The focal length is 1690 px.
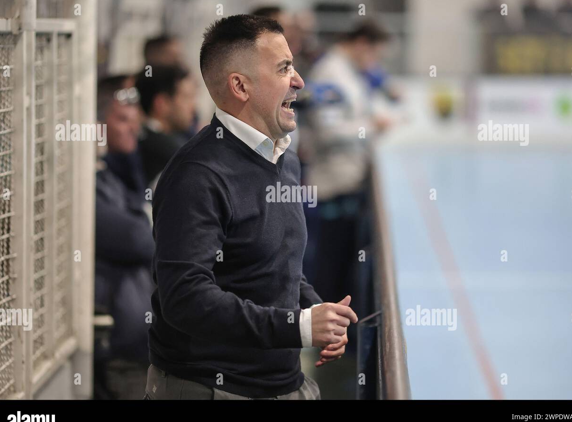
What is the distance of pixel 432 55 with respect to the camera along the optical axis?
38877mm

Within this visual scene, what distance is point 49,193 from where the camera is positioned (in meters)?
7.70

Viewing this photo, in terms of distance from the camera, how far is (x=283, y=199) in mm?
4477

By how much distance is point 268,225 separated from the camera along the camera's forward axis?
4332 mm

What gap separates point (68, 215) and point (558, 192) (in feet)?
65.1

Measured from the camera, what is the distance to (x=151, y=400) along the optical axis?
4636 mm

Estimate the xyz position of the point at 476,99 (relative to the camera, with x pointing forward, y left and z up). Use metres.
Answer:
(36.81, -4.13, 2.42)

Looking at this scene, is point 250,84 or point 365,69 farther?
point 365,69

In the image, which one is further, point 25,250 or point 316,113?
point 316,113

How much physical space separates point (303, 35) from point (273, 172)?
579 inches

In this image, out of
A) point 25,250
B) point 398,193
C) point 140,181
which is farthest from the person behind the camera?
point 398,193

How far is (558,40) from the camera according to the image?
124 feet

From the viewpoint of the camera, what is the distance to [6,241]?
6.36 m

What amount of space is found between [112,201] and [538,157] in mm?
26647

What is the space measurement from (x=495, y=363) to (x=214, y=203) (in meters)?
8.17

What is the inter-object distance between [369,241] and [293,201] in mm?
5487

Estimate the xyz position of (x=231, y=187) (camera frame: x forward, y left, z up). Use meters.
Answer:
(4.16, 0.14, 0.06)

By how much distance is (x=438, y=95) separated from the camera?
1448 inches

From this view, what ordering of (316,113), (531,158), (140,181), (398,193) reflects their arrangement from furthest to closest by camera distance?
(531,158) → (398,193) → (316,113) → (140,181)

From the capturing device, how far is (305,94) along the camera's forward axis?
13.4m

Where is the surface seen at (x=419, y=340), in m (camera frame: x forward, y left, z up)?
(13.05, -1.03, -1.00)

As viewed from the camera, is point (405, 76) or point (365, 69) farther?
point (405, 76)

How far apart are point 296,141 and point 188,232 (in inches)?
393
